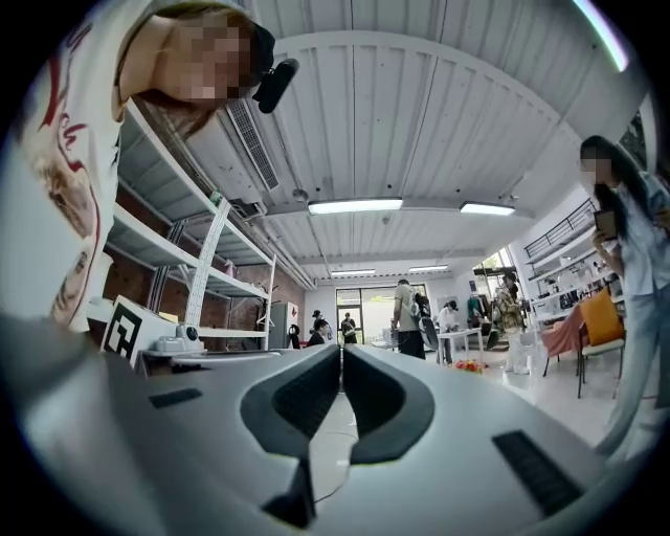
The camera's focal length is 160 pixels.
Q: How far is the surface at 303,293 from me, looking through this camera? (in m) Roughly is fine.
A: about 5.4 metres
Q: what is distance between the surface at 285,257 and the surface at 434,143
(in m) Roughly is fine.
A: about 3.3 metres
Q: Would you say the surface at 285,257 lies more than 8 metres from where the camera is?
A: no
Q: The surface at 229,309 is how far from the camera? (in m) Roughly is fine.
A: about 1.8 metres
